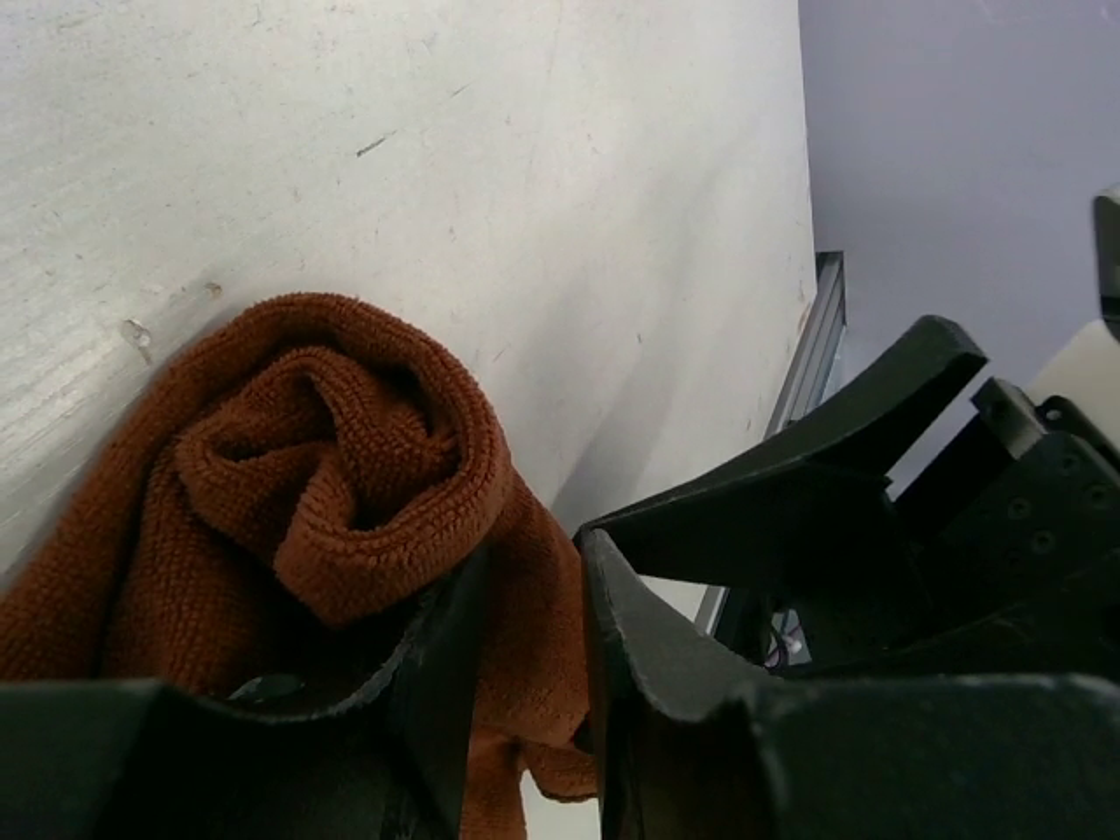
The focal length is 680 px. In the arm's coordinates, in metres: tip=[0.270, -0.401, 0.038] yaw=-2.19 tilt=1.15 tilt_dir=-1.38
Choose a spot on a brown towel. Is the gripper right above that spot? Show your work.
Brown towel: at (317, 445)
Where the gripper would land: (533, 538)
Offset right in the picture ≈ -0.051 m
Offset up in the picture ≈ 0.026 m
Picture right, in the arm's axes = (cos(yaw), sin(yaw)) = (cos(-2.19), sin(-2.19)) = (-0.580, -0.814)
Picture up, in the arm's axes = (-sin(yaw), cos(yaw)) = (0.814, -0.580)
Move = offset right · picture right + offset up · picture up = -0.051 · (-0.580, -0.814) + 0.026 · (0.814, -0.580) = (0.051, 0.026) m
New position = tip + move = (0.270, -0.401) + (0.051, 0.026) = (0.321, -0.375) m
Length of the move = √(0.051² + 0.026²) = 0.057 m
Lined up (within 0.02 m)? 0.057 ≥ 0.02, so no
